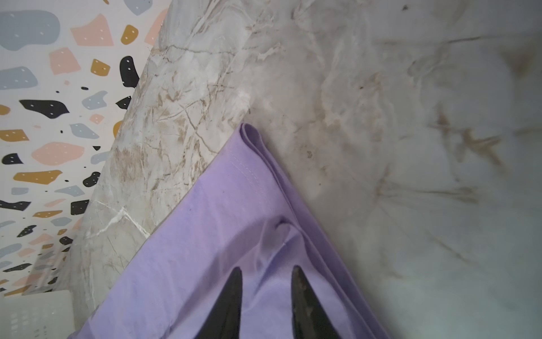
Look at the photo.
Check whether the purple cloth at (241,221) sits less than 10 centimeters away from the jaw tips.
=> yes
